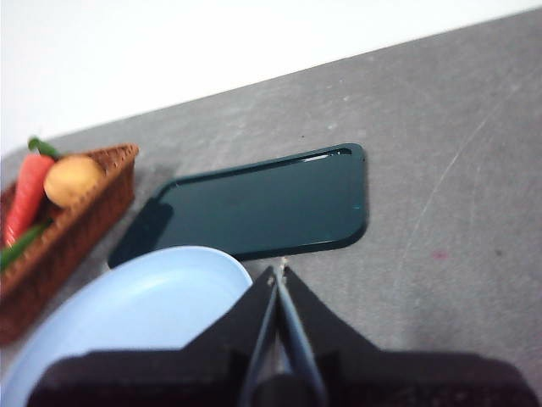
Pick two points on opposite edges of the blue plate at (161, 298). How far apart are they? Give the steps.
Actual size ≈ 18.8 cm
Opposite edges: (19, 354), (245, 270)
Apparent size = √((245 - 19)² + (354 - 270)²) = 241 px
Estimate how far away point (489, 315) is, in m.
0.228
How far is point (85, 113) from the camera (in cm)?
85.7
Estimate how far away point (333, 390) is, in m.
0.063
